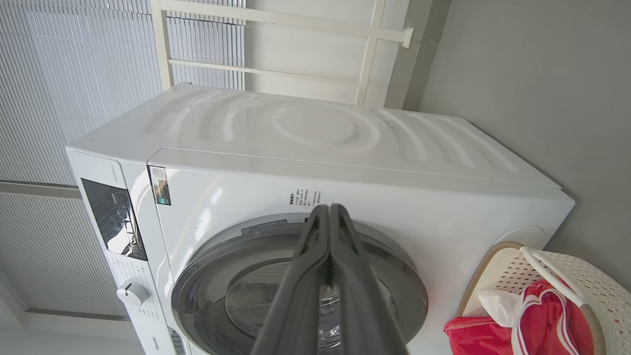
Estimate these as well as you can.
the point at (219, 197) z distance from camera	42.7 cm
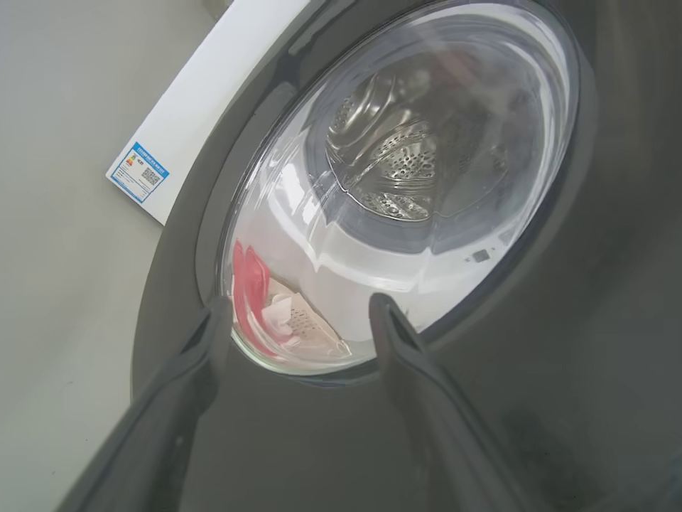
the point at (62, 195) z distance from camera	52.4 cm
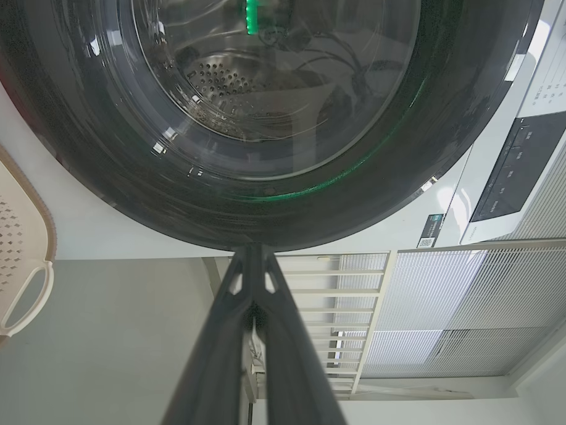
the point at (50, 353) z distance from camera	60.4 cm
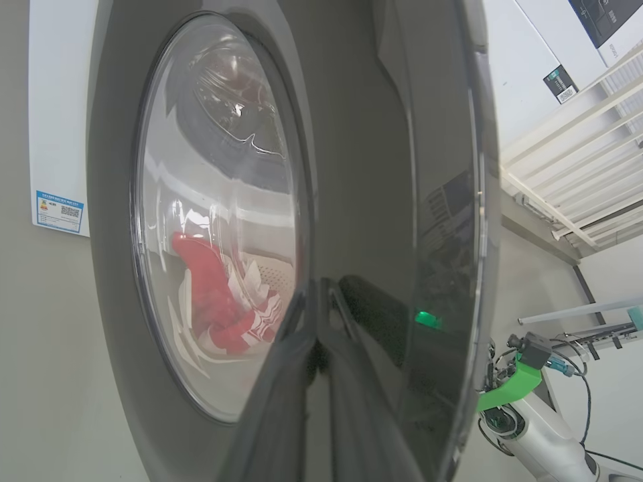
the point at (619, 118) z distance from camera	169.3 cm
